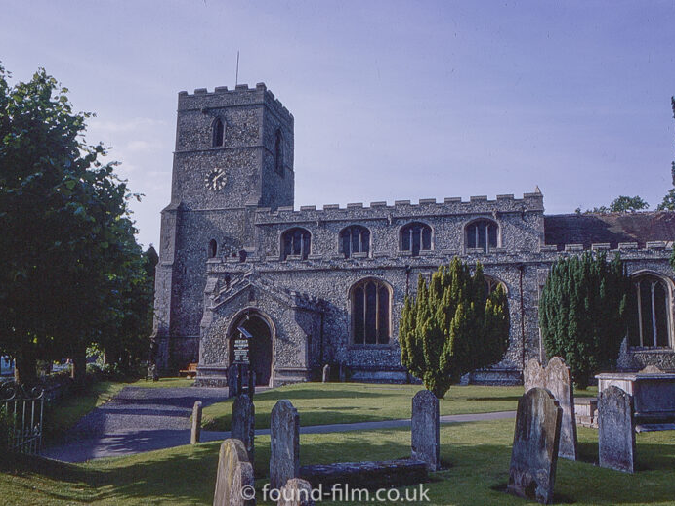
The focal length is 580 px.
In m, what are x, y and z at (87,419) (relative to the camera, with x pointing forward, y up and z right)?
(15.89, -4.58, -6.88)

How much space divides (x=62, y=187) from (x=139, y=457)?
4.87 m

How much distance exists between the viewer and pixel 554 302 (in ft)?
67.5

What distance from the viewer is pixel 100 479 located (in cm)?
888

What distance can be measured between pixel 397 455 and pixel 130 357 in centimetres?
2666

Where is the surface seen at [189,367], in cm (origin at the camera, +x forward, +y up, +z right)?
(3083, -612, -787)

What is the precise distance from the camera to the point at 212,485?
8032 millimetres

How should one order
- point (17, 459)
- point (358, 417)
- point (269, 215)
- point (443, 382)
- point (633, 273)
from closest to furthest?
point (17, 459) < point (358, 417) < point (443, 382) < point (633, 273) < point (269, 215)

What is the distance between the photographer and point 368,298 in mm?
27647

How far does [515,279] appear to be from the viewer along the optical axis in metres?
26.0

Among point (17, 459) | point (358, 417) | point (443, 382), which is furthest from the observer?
point (443, 382)

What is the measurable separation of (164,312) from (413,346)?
20.1 metres

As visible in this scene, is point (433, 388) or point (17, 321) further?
point (433, 388)

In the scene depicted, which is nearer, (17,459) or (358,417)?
(17,459)

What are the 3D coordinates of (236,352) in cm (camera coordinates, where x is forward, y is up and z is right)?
(1126, -193, -196)

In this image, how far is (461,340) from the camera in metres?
17.5

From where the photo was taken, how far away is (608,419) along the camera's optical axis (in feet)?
29.5

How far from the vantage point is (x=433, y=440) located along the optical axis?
8.85 meters

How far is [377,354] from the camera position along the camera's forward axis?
87.6 ft

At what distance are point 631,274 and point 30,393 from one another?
22.8 m

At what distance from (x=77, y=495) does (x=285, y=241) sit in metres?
24.6

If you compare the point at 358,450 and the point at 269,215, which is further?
the point at 269,215

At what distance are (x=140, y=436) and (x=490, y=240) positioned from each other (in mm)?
20607
